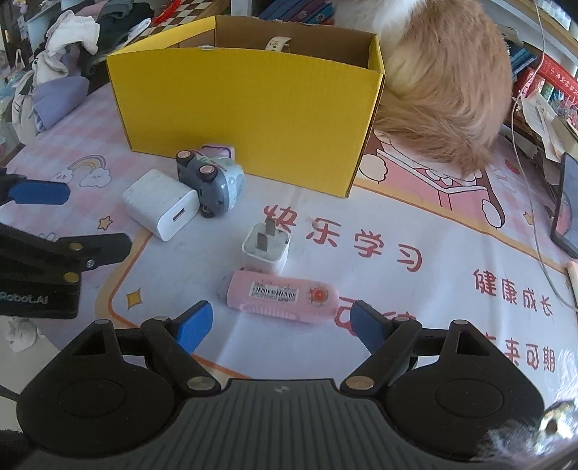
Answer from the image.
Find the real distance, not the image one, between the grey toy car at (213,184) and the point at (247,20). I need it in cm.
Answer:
28.1 cm
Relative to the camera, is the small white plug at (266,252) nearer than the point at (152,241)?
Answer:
Yep
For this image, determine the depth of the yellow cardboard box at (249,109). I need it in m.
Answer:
0.182 m
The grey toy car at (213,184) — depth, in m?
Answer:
0.182 m
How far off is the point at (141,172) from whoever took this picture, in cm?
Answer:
23.7 cm
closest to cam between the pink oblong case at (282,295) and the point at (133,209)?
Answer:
The pink oblong case at (282,295)
